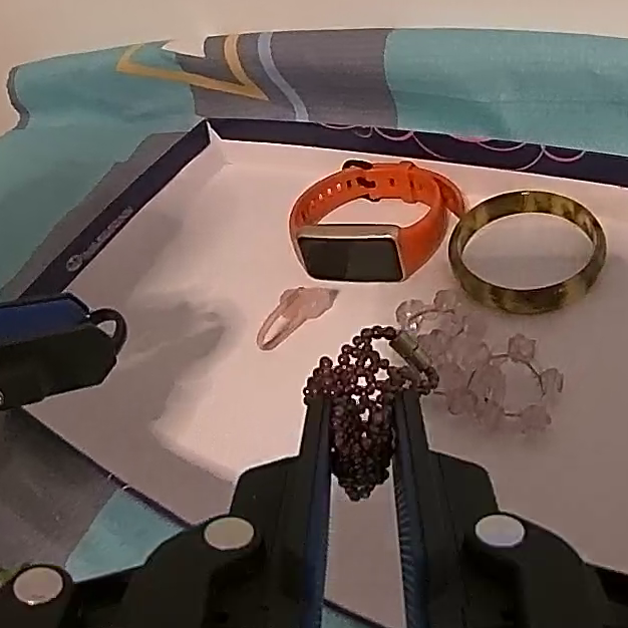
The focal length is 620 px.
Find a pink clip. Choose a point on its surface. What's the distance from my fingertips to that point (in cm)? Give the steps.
Where the fingertips would meet: pixel (362, 433), depth ≈ 12.9 cm
Pink clip: pixel (300, 306), depth ≈ 24.1 cm
Forward = object depth − fingertip depth = 24.1 − 12.9 = 11.2 cm
Right of the fingertips ≈ -2.3 cm
Down from the fingertips ≈ -2.0 cm
Total distance = √(forward² + right² + down²) = √(11.2² + (-2.3)² + (-2.0)²) = 11.6 cm
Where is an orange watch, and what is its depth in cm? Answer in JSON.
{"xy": [339, 252], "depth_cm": 24.2}
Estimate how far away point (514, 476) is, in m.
0.17
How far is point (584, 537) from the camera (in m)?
0.15
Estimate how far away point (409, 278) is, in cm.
24.5
